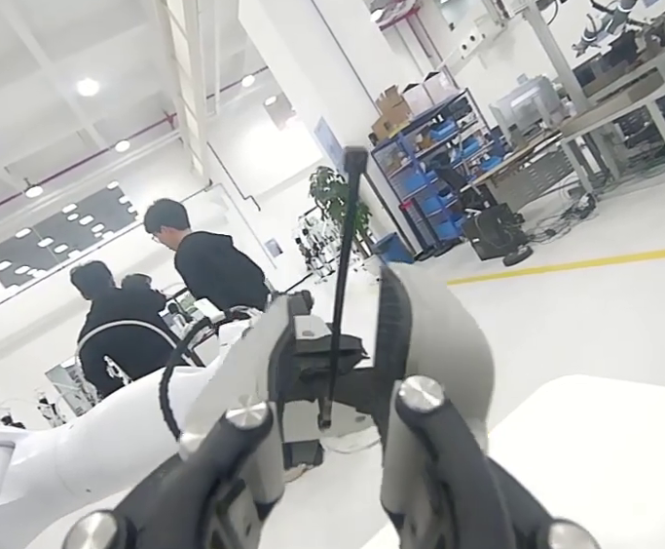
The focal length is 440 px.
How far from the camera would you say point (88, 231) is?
6.609 m

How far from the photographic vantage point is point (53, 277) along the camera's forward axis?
245.71 inches

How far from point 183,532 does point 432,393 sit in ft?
0.170

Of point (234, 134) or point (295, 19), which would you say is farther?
point (234, 134)

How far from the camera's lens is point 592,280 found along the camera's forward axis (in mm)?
2496

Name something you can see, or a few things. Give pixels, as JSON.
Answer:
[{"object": "black zip tie", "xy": [342, 271]}]

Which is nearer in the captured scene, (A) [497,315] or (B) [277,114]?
(A) [497,315]

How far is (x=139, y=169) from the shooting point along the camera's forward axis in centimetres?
701.2

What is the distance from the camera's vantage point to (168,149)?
717.6cm

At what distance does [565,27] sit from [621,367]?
3.592m

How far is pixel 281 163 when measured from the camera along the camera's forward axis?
702.6cm

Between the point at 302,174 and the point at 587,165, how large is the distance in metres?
4.182

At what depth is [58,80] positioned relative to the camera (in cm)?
559.5

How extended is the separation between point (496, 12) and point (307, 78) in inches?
79.96

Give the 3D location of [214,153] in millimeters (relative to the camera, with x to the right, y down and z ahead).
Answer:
(-1888, -1900, 7022)

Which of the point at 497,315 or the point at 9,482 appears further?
the point at 497,315

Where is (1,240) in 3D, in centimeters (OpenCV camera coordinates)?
(-484.7, -47.4, 634.1)

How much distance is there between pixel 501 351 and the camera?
2336 millimetres
